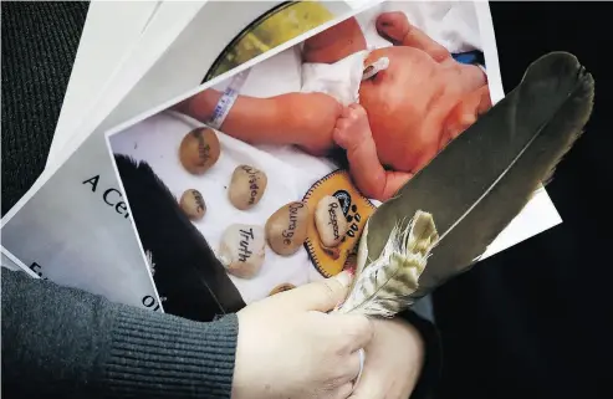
### How wide is the feather quill at (474, 187), so I know how far to open the claw, in inches? Answer in JSON.
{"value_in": 2.5}

### How far from the ribbed sleeve cuff at (169, 356) is the feather quill at (474, 187), in inches? Answer in JSON.
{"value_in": 8.8}

